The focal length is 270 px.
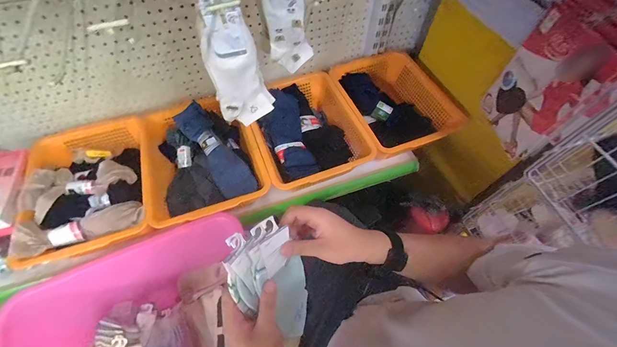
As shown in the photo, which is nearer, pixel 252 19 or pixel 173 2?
pixel 173 2

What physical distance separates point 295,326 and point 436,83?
78.2 centimetres

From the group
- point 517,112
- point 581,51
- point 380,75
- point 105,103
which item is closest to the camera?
point 581,51

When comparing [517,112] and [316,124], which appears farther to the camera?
[316,124]

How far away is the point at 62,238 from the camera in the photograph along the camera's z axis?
59.2cm

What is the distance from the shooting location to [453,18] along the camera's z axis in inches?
30.05

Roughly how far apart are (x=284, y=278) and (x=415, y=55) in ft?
3.09

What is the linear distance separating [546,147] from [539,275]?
1.477 ft

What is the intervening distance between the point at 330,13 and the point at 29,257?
0.93 meters

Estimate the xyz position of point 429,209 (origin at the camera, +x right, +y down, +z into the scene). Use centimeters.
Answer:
(39.6, 11.6, 87.8)

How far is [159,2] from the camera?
1.992 ft

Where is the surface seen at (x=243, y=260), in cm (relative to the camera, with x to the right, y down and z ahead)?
(-8.7, 11.6, 35.9)

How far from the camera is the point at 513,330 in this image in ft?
0.78

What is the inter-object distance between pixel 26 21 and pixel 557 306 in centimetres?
96.4

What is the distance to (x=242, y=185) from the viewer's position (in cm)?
69.5

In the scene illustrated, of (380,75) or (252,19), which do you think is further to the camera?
(380,75)

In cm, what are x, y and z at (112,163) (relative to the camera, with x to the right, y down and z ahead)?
(-50.5, -2.7, 69.3)

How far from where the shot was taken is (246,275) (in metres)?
0.36

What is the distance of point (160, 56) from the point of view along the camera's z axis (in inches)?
27.51

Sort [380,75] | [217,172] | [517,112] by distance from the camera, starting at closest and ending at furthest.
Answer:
[517,112] → [217,172] → [380,75]

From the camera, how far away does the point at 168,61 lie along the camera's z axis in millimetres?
712

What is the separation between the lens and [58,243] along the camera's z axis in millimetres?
588

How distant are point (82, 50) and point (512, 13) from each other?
1066 millimetres
